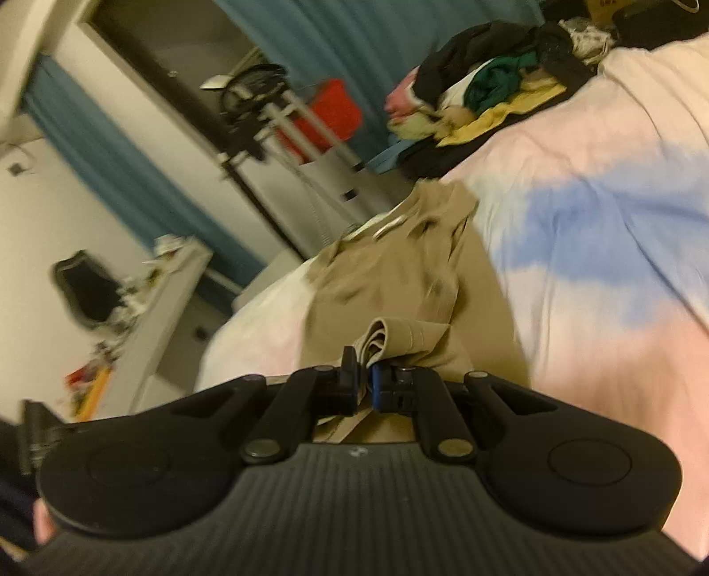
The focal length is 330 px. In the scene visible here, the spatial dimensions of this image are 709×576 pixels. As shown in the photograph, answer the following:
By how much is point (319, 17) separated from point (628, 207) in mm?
1259

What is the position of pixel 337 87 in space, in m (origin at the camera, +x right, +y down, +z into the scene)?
(-0.074, -0.625, 0.941)

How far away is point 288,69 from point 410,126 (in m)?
0.562

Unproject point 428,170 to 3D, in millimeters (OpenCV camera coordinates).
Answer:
(225, -362, 1034)

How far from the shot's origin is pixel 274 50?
104.9 centimetres

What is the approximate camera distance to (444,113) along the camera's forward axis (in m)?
0.905

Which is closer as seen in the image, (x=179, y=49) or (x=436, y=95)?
(x=436, y=95)

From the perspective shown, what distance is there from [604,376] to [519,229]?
0.202m

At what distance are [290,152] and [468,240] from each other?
0.812 meters

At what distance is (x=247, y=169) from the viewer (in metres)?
1.572

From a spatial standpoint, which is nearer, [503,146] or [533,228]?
[533,228]

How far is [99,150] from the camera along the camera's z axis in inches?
58.09

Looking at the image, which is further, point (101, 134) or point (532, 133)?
point (101, 134)

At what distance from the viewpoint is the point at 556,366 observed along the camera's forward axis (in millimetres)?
240

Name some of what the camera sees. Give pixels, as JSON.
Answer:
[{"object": "pink-and-blue tie-dye bedsheet", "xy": [598, 231]}]

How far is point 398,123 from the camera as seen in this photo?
3.625ft

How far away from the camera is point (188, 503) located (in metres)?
0.042

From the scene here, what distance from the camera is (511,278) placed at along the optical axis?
32.6cm
